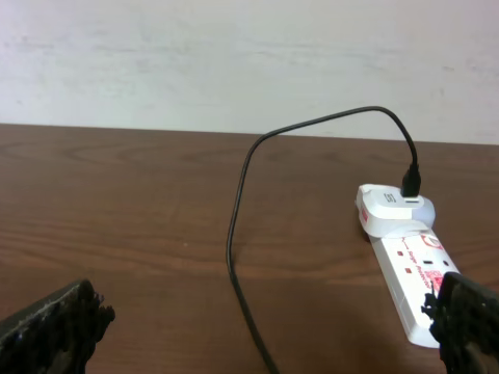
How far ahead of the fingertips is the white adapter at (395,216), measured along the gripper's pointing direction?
Roughly 21.5 centimeters.

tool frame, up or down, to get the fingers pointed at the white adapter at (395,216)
Down.

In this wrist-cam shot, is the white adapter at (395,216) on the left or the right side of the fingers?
Right.

